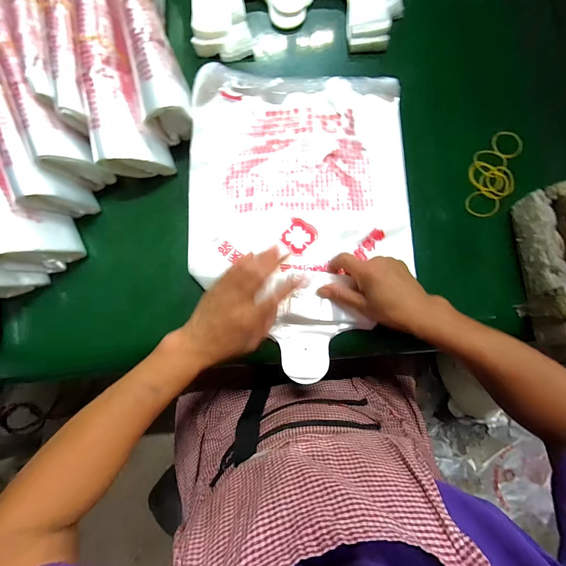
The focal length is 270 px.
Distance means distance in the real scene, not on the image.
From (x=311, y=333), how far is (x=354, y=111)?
323 millimetres

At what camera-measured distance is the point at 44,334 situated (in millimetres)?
380

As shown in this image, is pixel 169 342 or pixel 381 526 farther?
pixel 169 342

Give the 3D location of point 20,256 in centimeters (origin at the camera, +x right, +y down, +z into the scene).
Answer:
(-30.3, -3.1, 31.1)

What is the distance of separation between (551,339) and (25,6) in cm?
77.0

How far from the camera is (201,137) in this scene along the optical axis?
370mm

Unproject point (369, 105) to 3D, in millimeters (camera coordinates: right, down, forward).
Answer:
(125, -258, 392)

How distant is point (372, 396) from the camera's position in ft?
1.399

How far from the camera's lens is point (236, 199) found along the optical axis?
1.220ft

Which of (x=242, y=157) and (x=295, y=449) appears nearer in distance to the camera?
(x=295, y=449)

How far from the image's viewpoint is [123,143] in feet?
1.115

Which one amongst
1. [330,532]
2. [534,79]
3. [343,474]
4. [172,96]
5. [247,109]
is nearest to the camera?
[330,532]

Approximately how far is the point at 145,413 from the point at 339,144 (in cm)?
40.5

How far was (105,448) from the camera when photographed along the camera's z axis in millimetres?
246

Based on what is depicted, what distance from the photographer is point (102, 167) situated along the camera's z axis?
34.7cm

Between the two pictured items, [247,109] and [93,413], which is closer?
[93,413]

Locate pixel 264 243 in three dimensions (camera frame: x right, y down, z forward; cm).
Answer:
(-2.4, -5.3, 35.9)

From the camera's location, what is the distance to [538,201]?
334mm

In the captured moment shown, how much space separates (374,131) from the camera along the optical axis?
1.273 ft

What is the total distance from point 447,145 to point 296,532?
3.026 ft

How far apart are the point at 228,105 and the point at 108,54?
0.150 metres

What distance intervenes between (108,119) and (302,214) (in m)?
0.268

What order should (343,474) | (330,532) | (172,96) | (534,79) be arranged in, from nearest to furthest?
(330,532)
(343,474)
(172,96)
(534,79)
